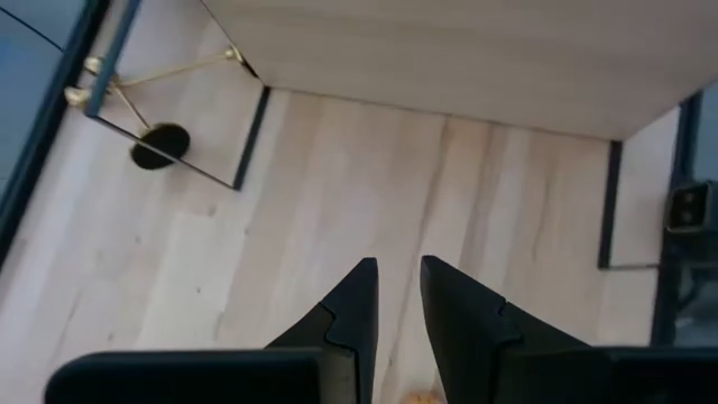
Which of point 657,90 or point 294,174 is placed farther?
point 294,174

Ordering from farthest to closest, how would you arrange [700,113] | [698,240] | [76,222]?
[76,222] > [700,113] > [698,240]

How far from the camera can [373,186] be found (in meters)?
0.407

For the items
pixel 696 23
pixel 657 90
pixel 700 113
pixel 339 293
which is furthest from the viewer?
pixel 700 113

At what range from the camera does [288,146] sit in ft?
1.410

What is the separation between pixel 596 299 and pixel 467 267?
0.416 ft

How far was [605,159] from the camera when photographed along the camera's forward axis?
378mm

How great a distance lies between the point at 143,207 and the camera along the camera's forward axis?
17.37 inches

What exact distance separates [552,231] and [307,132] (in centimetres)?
28.9

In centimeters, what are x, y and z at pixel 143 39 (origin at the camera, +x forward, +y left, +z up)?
(49.1, 29.9, 22.6)

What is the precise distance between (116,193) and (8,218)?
138 millimetres

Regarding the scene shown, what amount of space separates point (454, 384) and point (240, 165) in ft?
1.317

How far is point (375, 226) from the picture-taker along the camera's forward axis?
0.398m

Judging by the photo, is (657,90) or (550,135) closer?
(657,90)

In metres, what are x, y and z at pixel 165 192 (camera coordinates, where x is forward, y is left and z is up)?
(0.441, 0.240, 0.016)

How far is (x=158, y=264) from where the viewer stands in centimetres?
42.4

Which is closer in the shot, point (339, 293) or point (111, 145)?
point (339, 293)

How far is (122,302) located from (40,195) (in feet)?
0.618

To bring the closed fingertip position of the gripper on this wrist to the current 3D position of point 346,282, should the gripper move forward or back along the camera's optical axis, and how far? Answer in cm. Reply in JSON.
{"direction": "back", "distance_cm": 2.2}

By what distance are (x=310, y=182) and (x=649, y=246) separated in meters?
0.357

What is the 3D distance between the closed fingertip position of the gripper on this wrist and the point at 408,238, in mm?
285

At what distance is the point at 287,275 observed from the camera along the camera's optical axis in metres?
0.401

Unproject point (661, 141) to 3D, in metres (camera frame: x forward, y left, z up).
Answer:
(0.374, -0.312, 0.066)

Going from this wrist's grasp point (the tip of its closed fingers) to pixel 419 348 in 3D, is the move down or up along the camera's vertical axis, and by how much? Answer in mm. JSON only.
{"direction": "down", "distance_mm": 127}

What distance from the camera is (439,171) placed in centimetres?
40.0

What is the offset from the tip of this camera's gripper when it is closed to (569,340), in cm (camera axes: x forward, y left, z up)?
(-5.0, -2.4, -0.3)

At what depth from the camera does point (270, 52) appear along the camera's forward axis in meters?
0.363
